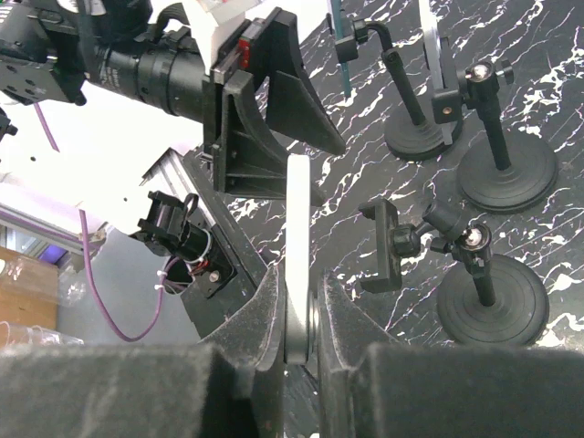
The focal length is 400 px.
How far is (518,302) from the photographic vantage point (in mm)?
405

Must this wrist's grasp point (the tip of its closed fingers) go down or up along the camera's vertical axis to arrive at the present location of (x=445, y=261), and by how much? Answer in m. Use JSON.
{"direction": "down", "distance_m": 0.030}

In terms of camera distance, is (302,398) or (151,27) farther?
(302,398)

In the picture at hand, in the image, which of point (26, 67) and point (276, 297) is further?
point (26, 67)

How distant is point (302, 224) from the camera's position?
4.91 inches

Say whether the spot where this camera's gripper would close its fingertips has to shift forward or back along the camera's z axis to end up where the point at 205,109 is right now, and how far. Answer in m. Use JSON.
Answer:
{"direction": "forward", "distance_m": 0.131}

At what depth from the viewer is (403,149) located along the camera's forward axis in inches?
22.06

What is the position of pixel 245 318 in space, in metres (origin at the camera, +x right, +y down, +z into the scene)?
(-0.011, 0.024, 0.094)

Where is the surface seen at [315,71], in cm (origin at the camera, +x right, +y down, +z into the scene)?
(4.6, -29.0, 77.6)

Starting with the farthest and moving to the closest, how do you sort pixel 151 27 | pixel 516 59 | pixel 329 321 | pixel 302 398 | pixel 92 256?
pixel 92 256 → pixel 516 59 → pixel 302 398 → pixel 151 27 → pixel 329 321

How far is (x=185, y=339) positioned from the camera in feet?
2.124

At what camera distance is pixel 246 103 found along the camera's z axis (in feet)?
0.831

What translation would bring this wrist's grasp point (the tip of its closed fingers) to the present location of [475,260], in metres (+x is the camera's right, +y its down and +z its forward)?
(0.146, 0.013, 0.167)

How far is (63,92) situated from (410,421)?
0.336m

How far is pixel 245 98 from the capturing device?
0.250m

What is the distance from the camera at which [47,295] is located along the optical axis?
33.29 inches

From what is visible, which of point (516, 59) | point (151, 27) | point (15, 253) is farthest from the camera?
point (15, 253)

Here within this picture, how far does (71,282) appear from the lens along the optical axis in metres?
0.915

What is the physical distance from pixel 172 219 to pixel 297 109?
0.353 meters

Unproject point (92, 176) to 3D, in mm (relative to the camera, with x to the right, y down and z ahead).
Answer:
(-270, -57, 545)

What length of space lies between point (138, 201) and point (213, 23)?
40.2 centimetres

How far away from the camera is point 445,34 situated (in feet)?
2.088

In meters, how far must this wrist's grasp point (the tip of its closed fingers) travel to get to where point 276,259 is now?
0.471

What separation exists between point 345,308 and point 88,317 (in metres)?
0.861

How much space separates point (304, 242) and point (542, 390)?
0.311 ft

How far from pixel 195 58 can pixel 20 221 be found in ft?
2.397

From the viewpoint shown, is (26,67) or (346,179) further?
(346,179)
